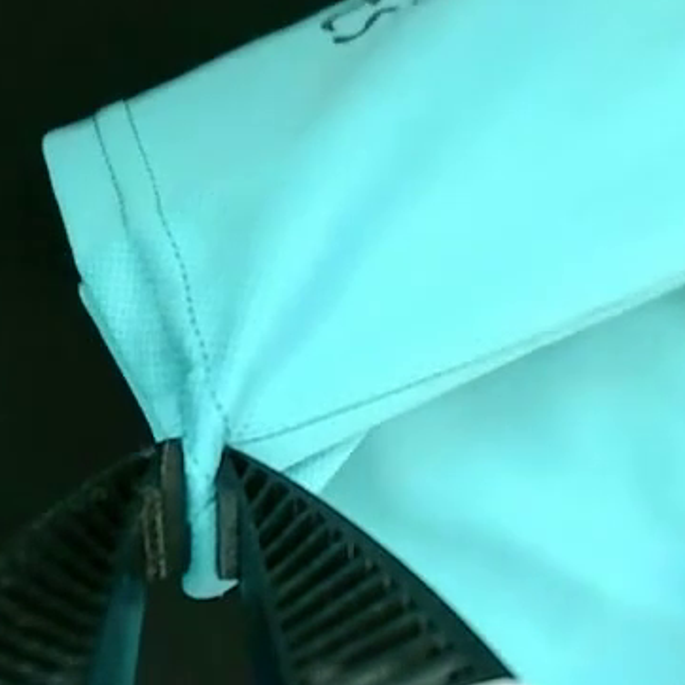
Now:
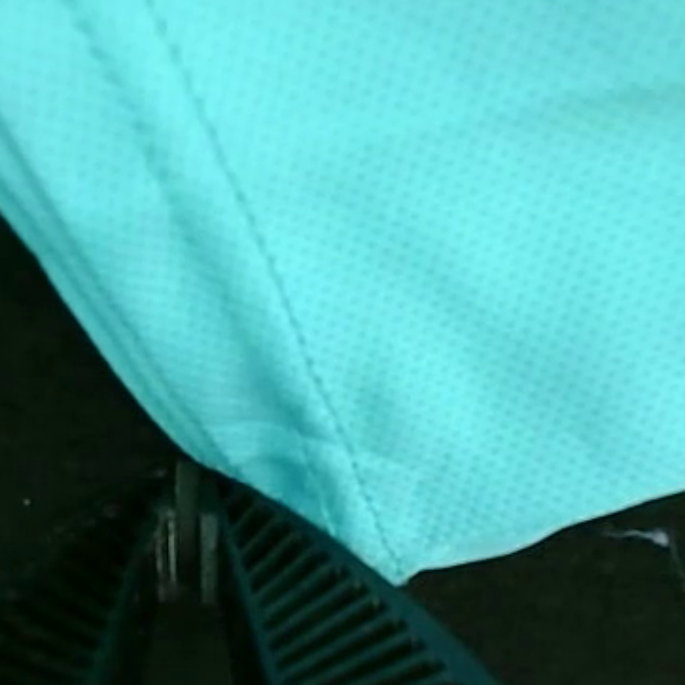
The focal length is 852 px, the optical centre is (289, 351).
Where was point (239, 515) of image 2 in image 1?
on the gripper
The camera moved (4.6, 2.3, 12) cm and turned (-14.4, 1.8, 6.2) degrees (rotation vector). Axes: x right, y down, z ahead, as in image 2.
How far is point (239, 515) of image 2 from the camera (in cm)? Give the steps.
In image 1: it moves with the camera, so can't triangulate
Depth ≈ 12.0 cm
